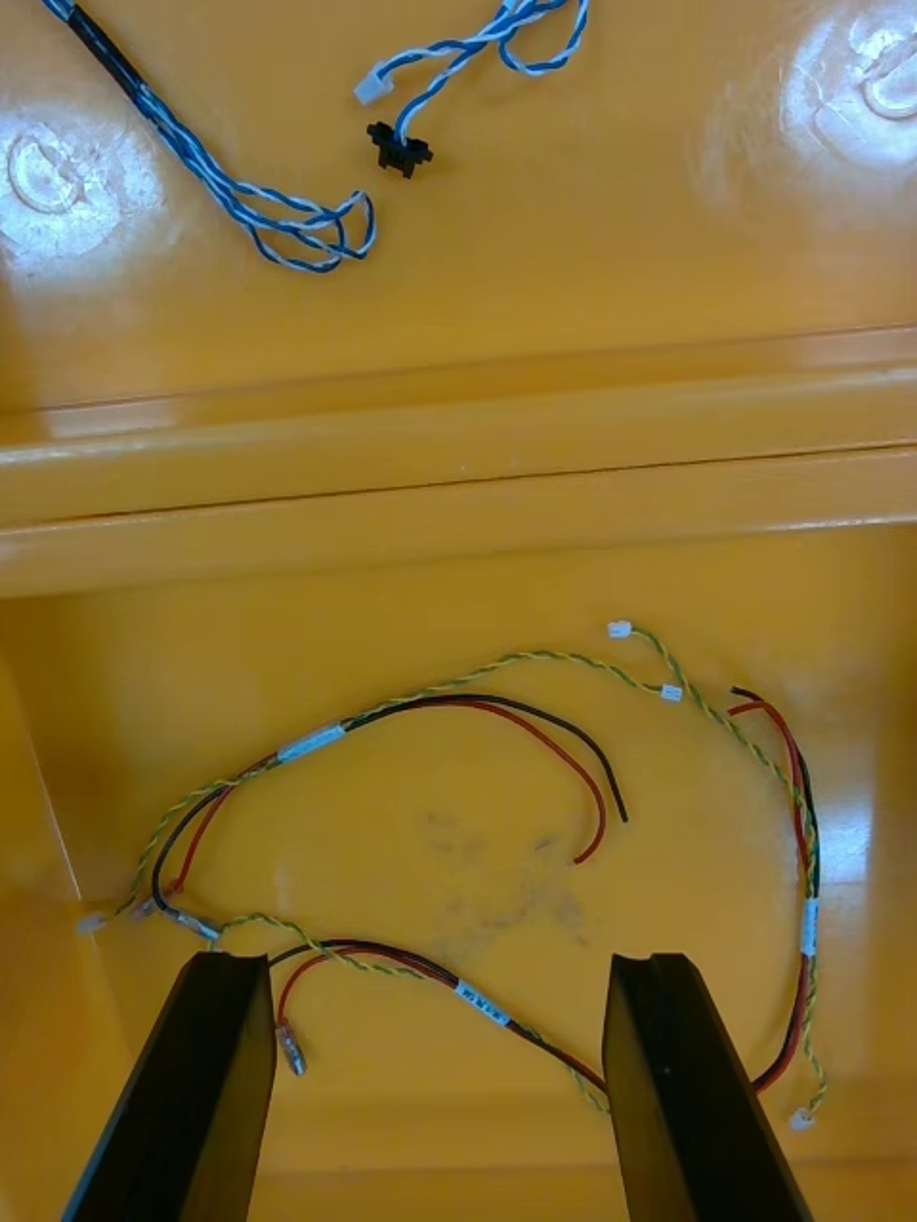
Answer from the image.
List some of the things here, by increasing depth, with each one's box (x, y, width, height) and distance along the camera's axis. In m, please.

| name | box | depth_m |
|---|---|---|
| blue white twisted cable | [355, 0, 235, 143] | 0.169 |
| blue white twisted cable | [44, 0, 332, 273] | 0.185 |
| yellow plastic bin | [0, 0, 917, 1222] | 0.193 |

